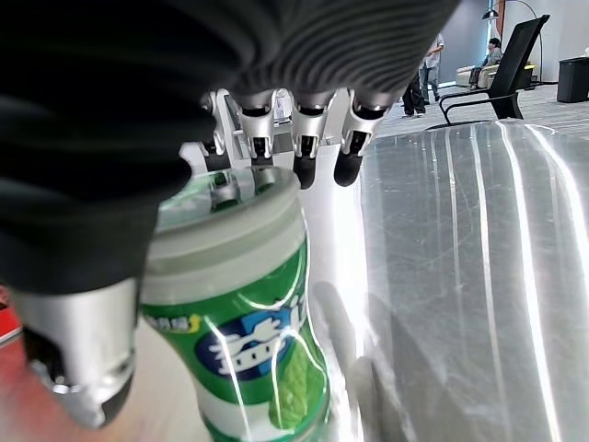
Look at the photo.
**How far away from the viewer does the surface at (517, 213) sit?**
0.252 metres

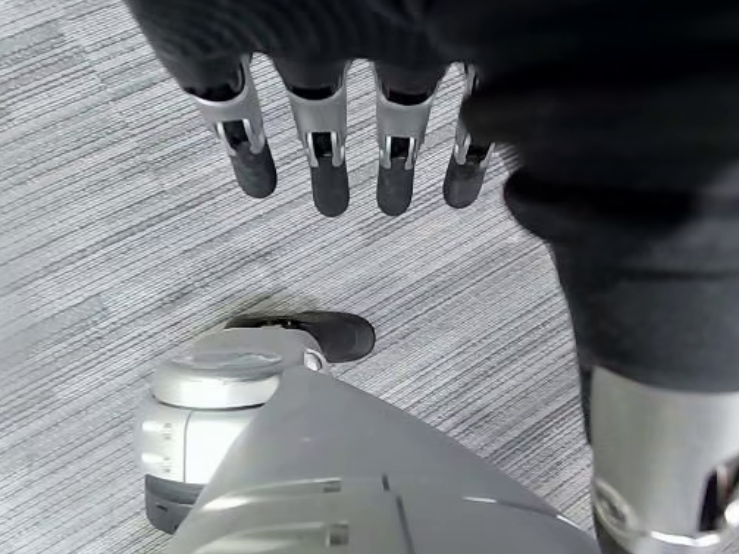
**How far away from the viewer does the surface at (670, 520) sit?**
0.076 metres

